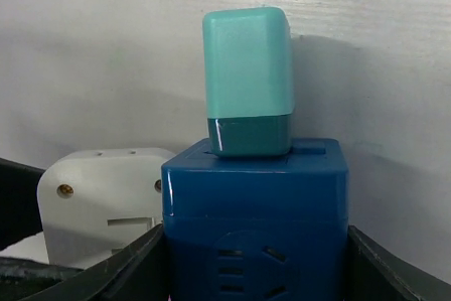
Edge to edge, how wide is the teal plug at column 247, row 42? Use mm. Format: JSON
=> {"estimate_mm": 27}
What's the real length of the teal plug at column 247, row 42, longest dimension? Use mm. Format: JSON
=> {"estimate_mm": 44}
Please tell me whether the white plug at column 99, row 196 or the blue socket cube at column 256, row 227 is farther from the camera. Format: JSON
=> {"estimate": "white plug"}
